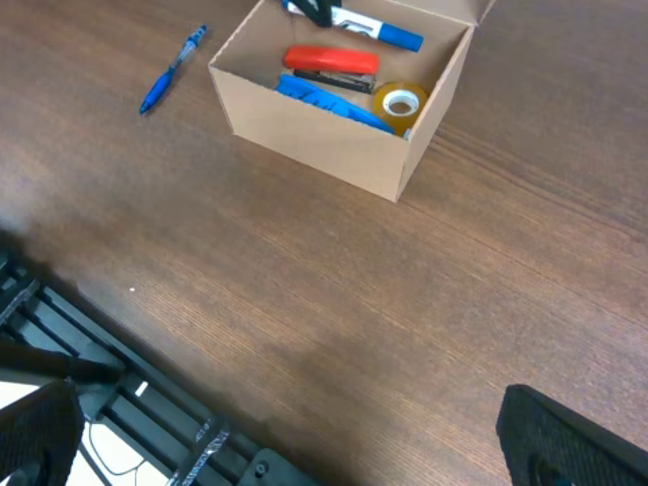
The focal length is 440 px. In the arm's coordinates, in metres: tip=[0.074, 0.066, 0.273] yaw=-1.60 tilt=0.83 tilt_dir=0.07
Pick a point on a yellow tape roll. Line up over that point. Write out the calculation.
Yellow tape roll: pixel (398, 99)
Going straight down, the gripper lands at: (330, 419)
Error right in the image ≈ 0.081 m
Error up in the image ≈ 0.311 m
Image right, in the arm's axes = (cos(yaw), sin(yaw)) = (cos(-1.60), sin(-1.60)) = (-0.029, -1.000)
Image up, in the arm's axes = (-sin(yaw), cos(yaw)) = (1.000, -0.029)
Move = error right × image right + error up × image up = 0.081 × (-0.029, -1.000) + 0.311 × (1.000, -0.029) = (0.309, -0.090) m
New position = tip + move = (0.074, 0.066) + (0.309, -0.090) = (0.383, -0.024) m
Length of the move = √(0.309² + (-0.090)²) = 0.322 m
Lined up already (within 0.02 m)? 0.322 ≥ 0.02, so no
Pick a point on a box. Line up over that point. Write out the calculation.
Box: pixel (369, 157)
Going straight down, the gripper lands at: (330, 419)
Error right in the image ≈ 0.041 m
Error up in the image ≈ 0.210 m
Image right, in the arm's axes = (cos(yaw), sin(yaw)) = (cos(-1.60), sin(-1.60)) = (-0.029, -1.000)
Image up, in the arm's axes = (-sin(yaw), cos(yaw)) = (1.000, -0.029)
Move = error right × image right + error up × image up = 0.041 × (-0.029, -1.000) + 0.210 × (1.000, -0.029) = (0.209, -0.047) m
New position = tip + move = (0.074, 0.066) + (0.209, -0.047) = (0.283, 0.019) m
Length of the move = √(0.209² + (-0.047)²) = 0.214 m
Lined up already (within 0.02 m)? 0.214 ≥ 0.02, so no
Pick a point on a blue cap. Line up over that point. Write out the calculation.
Blue cap: pixel (393, 35)
Going straight down, the gripper lands at: (330, 419)
Error right in the image ≈ 0.070 m
Error up in the image ≈ 0.329 m
Image right, in the arm's axes = (cos(yaw), sin(yaw)) = (cos(-1.60), sin(-1.60)) = (-0.029, -1.000)
Image up, in the arm's axes = (-sin(yaw), cos(yaw)) = (1.000, -0.029)
Move = error right × image right + error up × image up = 0.070 × (-0.029, -1.000) + 0.329 × (1.000, -0.029) = (0.327, -0.080) m
New position = tip + move = (0.074, 0.066) + (0.327, -0.080) = (0.401, -0.014) m
Length of the move = √(0.327² + (-0.080)²) = 0.337 m
Lined up already (within 0.02 m)? 0.337 ≥ 0.02, so no
